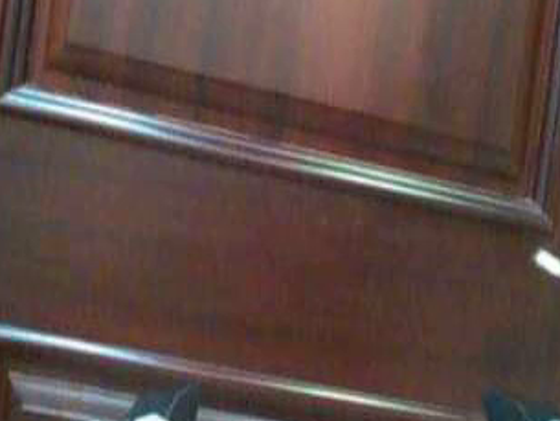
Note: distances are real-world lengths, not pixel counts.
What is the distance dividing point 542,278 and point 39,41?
1.404ft

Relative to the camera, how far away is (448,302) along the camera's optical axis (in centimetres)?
49.5

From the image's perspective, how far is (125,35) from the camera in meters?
0.463

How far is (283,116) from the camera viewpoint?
1.565 feet

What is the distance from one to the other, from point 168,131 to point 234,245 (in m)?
0.085

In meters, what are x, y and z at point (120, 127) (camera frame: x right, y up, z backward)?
(-0.123, 0.048, -0.469)

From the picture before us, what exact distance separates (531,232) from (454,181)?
7.5cm

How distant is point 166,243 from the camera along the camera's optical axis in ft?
1.570

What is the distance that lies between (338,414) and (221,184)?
6.79 inches

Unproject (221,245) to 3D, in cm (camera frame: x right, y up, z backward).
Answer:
(-4.7, -2.1, -48.2)

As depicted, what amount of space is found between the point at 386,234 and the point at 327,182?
5.8cm

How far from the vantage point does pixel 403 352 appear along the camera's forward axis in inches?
19.53

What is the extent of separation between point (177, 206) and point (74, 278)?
0.089m

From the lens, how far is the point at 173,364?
483mm

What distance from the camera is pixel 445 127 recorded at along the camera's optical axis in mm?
485

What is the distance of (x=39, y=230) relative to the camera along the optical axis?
1.539 ft

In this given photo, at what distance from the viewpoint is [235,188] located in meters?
0.479

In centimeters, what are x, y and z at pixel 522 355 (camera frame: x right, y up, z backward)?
(20.7, -9.3, -50.0)
